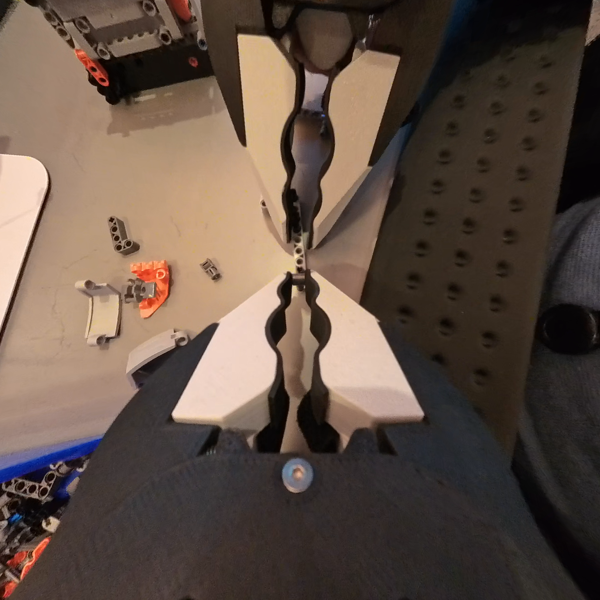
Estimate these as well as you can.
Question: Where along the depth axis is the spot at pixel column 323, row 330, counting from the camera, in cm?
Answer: Approximately 9.8 cm.

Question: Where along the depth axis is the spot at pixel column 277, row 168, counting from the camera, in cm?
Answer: Approximately 13.4 cm.

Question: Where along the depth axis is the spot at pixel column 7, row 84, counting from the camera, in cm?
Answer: Approximately 23.9 cm.

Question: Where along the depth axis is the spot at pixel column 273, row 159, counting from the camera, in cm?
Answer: Approximately 13.1 cm.

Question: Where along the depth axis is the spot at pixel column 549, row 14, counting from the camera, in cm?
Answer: Approximately 17.3 cm.

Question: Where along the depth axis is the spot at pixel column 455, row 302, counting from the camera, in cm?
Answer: Approximately 14.8 cm.

